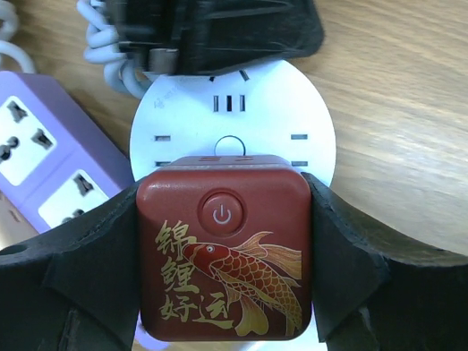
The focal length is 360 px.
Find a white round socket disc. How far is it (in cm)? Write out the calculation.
Pixel: (310, 124)
Endpoints: (134, 117), (332, 124)
Span in pixels = √((332 − 134)² + (124 − 117)²) = 198 px
Physical span ≈ 8.9 cm
Depth = focal length × physical span ÷ span in pixels = 360 × 8.9 ÷ 198 = 16.2 cm
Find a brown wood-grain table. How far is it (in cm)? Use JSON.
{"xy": [427, 109], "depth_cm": 17.0}
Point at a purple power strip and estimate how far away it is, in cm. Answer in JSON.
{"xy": [14, 132], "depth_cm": 16.3}
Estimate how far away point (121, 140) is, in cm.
19.9
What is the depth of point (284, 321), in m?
0.106
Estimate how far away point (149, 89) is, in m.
0.159
